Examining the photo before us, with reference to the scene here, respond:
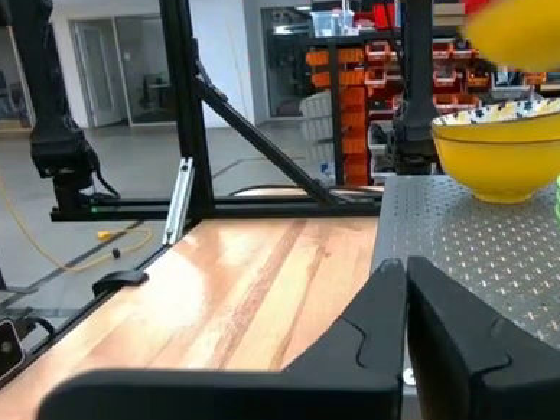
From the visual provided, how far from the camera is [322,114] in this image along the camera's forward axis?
307.9 centimetres

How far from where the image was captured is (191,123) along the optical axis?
78.3 cm

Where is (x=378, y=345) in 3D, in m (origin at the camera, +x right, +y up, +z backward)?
(0.014, -0.019, -0.064)

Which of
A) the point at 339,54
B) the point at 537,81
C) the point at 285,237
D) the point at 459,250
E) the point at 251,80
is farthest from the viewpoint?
the point at 251,80

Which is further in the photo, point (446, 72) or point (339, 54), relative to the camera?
point (339, 54)

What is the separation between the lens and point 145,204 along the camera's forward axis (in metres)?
0.876

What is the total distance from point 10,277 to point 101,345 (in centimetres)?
277.9

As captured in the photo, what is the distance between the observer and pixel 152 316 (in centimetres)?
53.6

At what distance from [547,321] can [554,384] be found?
0.190 m

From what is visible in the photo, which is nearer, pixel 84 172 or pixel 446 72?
pixel 84 172

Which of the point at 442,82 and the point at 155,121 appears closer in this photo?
the point at 442,82

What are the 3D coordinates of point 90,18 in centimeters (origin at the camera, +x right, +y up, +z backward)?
(-184.6, 190.0, -487.7)

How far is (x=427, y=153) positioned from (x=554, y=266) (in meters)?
0.473

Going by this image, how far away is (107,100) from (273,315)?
16.139ft

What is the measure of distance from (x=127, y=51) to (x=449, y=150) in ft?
16.504

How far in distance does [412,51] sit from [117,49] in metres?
4.782

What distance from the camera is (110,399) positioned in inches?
1.45

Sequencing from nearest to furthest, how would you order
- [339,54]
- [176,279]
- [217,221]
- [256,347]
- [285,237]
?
[256,347] → [176,279] → [285,237] → [217,221] → [339,54]

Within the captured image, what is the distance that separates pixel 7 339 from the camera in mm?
453

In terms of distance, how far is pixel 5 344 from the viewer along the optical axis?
0.450m

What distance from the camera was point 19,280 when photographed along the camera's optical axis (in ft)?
9.434

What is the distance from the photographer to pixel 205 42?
4953mm

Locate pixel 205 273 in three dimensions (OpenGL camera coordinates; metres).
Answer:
(-0.094, -0.082, -0.634)
